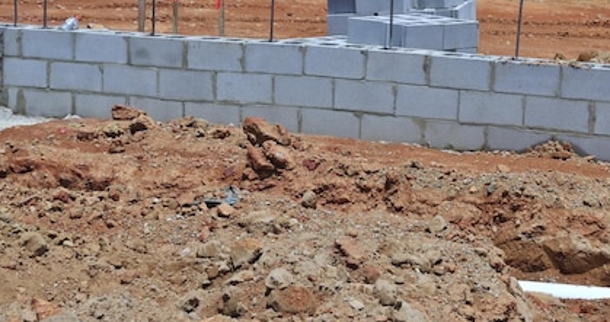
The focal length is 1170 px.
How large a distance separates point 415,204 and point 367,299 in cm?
262

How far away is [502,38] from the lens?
62.4ft

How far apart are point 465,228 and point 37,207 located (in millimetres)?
3001

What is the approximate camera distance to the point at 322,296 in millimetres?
6161

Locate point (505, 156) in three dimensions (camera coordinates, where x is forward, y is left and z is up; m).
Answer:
(10.74, -1.84, 0.04)

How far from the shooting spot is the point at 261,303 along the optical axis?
6170 millimetres

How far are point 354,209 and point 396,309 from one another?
8.76ft

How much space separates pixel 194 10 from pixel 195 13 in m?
0.33

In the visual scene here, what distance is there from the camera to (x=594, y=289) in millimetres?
7645

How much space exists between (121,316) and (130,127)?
512 cm

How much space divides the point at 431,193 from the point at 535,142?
2237mm

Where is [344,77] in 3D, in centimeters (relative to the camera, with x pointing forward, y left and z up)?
(1118, -37, 79)

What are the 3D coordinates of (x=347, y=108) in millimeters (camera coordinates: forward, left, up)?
(11254, -405, 503)

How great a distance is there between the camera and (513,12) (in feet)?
71.0

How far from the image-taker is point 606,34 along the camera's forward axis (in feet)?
65.4

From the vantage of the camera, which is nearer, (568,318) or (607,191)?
(568,318)

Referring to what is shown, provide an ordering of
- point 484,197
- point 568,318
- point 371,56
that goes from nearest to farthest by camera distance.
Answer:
point 568,318, point 484,197, point 371,56

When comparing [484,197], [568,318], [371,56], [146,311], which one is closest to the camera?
[146,311]

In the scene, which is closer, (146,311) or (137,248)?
(146,311)

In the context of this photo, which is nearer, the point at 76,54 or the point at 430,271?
the point at 430,271

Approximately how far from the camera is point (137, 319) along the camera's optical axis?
19.0ft

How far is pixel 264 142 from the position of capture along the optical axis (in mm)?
9768

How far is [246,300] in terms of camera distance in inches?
245
